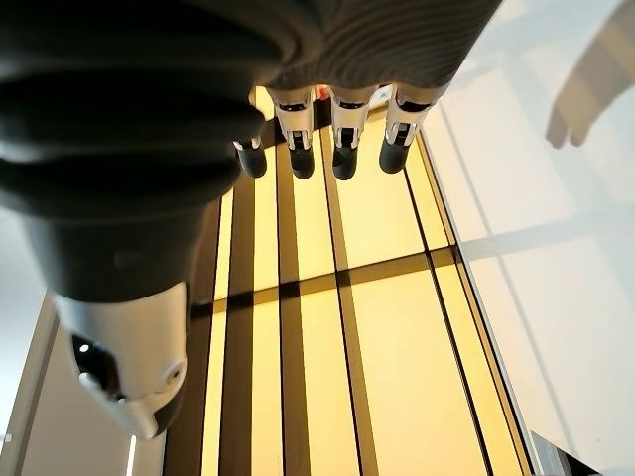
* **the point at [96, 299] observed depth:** 0.06 meters.
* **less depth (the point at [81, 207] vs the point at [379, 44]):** The point at [81, 207].
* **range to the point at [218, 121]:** 0.06 meters.
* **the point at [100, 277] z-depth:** 0.06 meters.
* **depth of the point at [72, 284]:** 0.06 meters.
